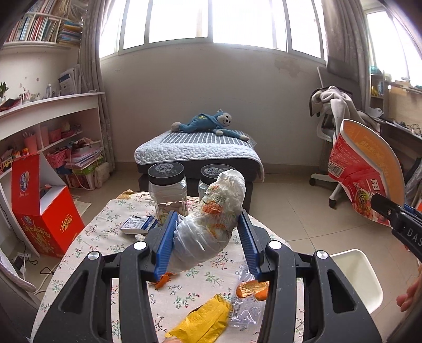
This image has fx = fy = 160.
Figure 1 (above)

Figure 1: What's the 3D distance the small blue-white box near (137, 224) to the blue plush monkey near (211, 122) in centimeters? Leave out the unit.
72.5
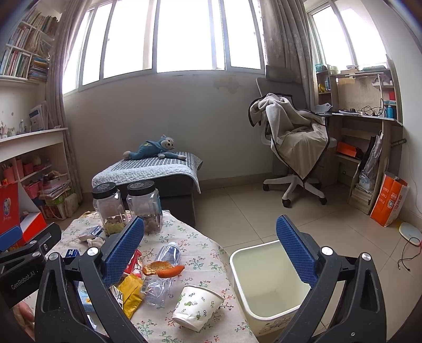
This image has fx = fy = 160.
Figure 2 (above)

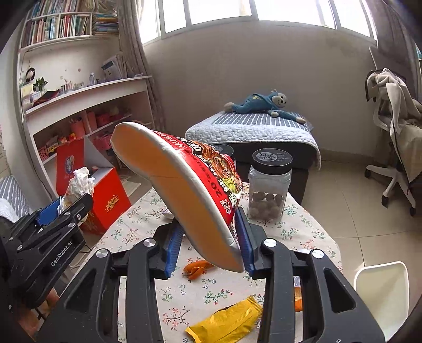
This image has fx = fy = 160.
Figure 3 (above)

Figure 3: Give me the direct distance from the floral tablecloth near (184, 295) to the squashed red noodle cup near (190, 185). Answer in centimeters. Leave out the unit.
27.5
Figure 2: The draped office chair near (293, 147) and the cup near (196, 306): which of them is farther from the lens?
draped office chair
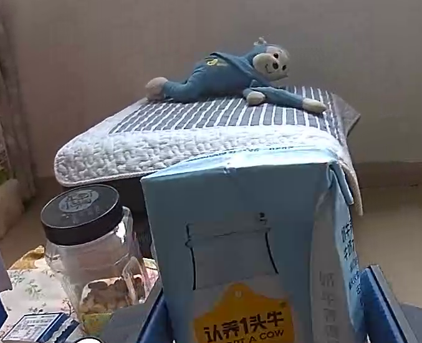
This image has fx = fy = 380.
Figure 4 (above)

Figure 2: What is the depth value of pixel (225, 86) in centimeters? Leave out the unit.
125.8
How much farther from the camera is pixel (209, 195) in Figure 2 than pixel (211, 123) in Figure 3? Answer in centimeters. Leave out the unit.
60.0
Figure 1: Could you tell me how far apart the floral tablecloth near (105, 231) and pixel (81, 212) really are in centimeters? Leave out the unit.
67.9
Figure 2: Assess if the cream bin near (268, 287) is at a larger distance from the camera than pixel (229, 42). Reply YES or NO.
NO
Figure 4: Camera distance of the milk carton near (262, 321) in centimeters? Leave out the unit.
9.1
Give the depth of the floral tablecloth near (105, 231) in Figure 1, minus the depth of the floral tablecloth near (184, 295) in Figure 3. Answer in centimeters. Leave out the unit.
14.6
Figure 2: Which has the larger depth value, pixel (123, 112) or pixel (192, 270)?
pixel (123, 112)
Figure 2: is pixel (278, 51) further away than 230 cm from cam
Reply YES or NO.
NO
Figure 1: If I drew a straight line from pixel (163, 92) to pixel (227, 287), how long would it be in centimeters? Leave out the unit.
123.7
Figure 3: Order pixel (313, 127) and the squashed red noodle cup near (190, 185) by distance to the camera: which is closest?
squashed red noodle cup near (190, 185)
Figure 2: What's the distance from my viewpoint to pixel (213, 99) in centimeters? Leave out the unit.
127.1
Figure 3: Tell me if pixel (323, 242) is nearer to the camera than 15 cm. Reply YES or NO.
NO
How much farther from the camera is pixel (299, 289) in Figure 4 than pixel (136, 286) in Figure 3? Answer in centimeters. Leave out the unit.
4.2
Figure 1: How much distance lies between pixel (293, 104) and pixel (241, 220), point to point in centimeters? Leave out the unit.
132.8
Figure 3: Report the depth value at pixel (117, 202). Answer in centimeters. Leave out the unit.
73.9
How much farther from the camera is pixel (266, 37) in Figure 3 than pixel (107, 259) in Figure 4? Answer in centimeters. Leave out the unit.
39.3
